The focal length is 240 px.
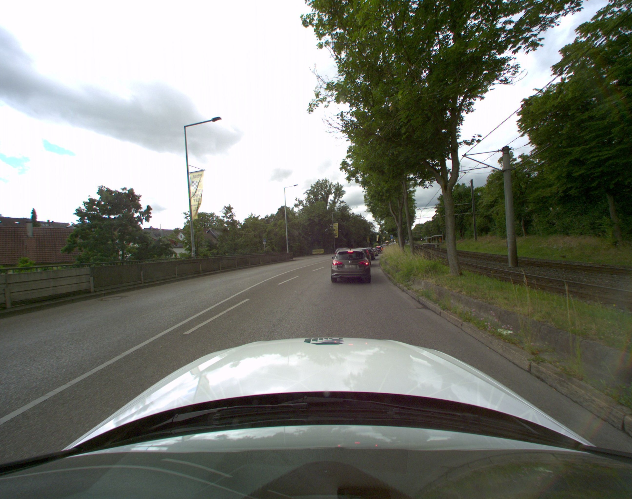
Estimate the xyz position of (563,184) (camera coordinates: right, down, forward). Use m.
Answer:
(19.63, -5.07, 19.12)

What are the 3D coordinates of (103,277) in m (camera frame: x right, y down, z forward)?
(-8.11, 1.07, 8.85)

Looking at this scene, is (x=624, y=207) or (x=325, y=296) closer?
(x=325, y=296)

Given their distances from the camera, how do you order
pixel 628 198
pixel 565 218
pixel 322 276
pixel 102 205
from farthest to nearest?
pixel 565 218, pixel 102 205, pixel 628 198, pixel 322 276

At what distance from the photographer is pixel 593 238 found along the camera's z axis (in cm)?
1770

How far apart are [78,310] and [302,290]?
6.33 metres

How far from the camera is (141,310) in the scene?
6164 mm

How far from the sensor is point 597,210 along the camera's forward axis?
56.7ft

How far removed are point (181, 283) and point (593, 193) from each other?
27603mm

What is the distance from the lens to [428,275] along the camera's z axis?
8.53 meters

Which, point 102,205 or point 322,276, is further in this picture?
point 102,205

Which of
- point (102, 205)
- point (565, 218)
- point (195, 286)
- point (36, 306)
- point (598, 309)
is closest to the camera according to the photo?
point (598, 309)

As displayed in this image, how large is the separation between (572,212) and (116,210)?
3668 cm

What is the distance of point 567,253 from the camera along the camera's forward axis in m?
16.8

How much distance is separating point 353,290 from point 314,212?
56234 mm

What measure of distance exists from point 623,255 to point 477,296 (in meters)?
15.1

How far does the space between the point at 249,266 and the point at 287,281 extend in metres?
10.00

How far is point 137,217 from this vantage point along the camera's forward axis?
1893 centimetres

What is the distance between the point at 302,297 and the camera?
7.51m

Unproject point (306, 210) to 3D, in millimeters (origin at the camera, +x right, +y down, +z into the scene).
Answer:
(-3717, -10245, 65140)

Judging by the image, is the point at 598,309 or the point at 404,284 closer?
the point at 598,309

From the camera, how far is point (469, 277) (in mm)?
7485

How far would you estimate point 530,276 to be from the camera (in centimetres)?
1008
